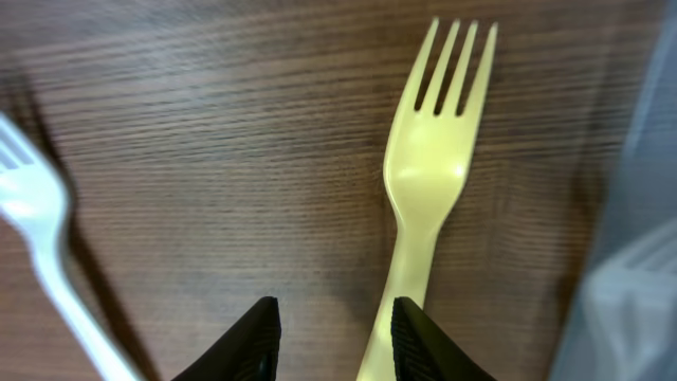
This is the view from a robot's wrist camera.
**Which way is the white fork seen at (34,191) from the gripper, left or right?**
left

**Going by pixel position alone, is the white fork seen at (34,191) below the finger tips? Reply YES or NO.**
NO

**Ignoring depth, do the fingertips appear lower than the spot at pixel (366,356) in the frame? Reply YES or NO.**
NO

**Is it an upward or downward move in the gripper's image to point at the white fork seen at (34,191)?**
up

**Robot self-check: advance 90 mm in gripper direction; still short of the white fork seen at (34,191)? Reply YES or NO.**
NO

